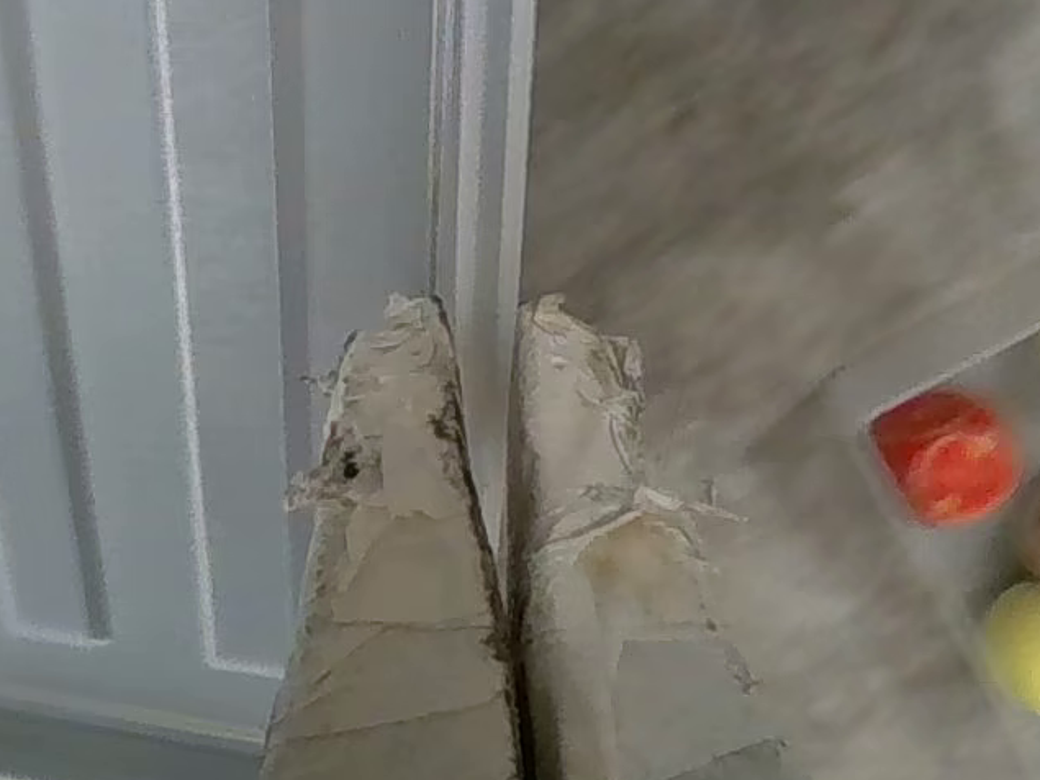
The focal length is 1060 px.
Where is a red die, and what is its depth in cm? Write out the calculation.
Location: (947, 446)
Edges: (894, 484), (1007, 427)
Size in pixels = √((1007 − 894)² + (484 − 427)²) = 127 px
Real size ≈ 5.5 cm
Distance from the camera = focal length × real size / size in pixels = 1060 × 5.5 / 127 = 45.9 cm
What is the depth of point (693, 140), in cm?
48.3
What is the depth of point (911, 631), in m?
0.546
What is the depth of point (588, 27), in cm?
47.3
